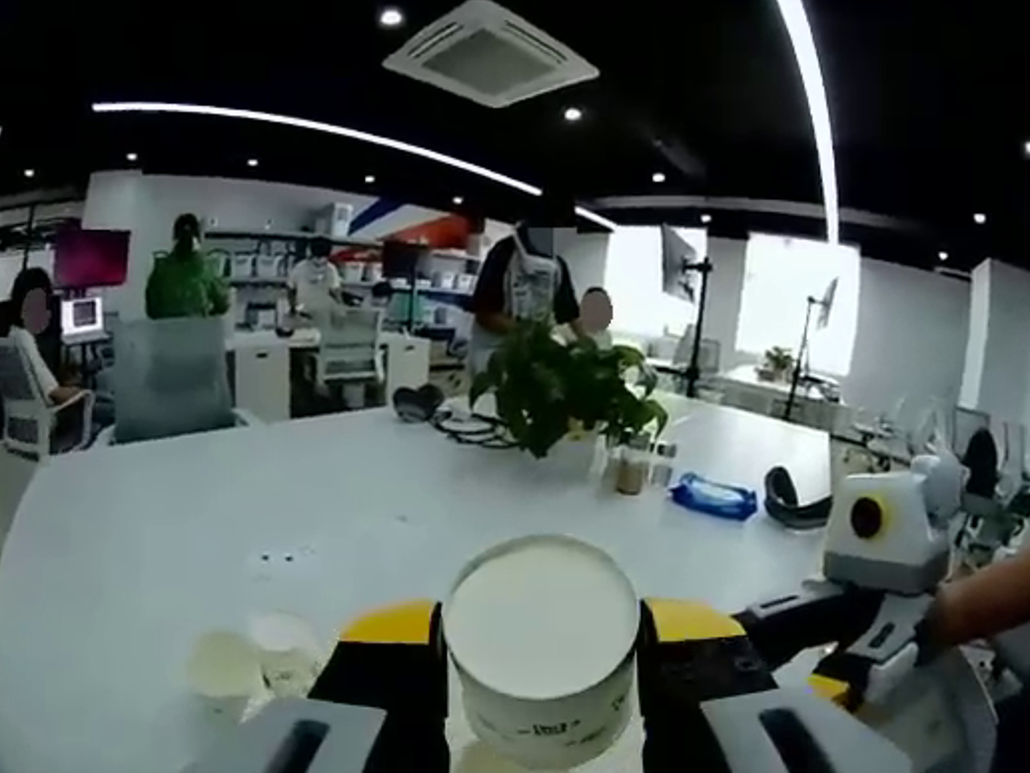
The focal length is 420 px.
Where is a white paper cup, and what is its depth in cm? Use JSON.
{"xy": [539, 620], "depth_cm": 9.7}
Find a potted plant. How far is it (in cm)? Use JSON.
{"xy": [557, 390], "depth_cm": 74.6}
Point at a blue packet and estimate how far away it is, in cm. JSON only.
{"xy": [709, 496], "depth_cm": 76.0}
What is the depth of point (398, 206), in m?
5.500
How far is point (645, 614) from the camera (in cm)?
9.8
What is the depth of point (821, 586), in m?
0.193
